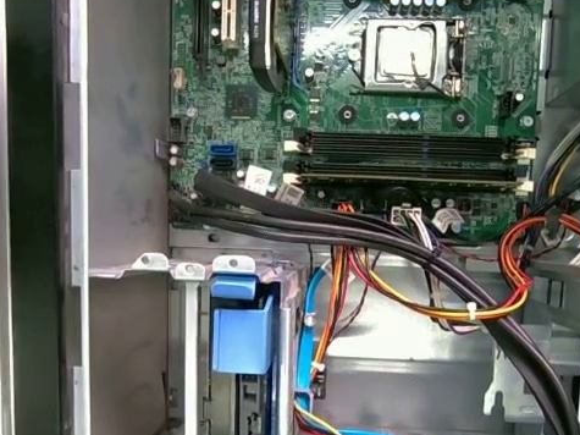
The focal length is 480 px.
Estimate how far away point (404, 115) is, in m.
0.313
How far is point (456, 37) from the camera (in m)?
0.311
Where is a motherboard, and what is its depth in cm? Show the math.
Location: (381, 99)
Edges: (173, 98), (536, 113)
Span in the image = √((536 - 173)² + (113 - 98)²) = 363 px
Actual span ≈ 24.3 cm
Distance from the camera = focal length · actual span / span in the image = 480 · 24.3 / 363 = 32.1 cm
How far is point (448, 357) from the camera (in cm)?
34.9
